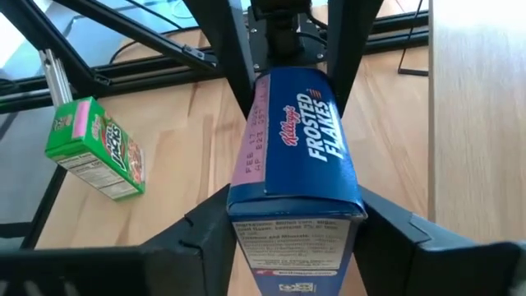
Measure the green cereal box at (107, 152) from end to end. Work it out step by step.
Physical span ≈ 12.5 cm
Opposite edges: (55, 117), (144, 177)
Apparent span = sqrt((144 - 55)^2 + (177 - 117)^2) = 107 px
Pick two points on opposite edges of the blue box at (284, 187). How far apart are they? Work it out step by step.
Physical span ≈ 4.1 cm
Opposite edges: (228, 203), (352, 169)
Apparent span = sqrt((352 - 228)^2 + (203 - 169)^2) = 129 px
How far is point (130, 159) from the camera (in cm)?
35.0
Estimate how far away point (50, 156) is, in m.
0.266
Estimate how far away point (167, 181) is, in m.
0.369
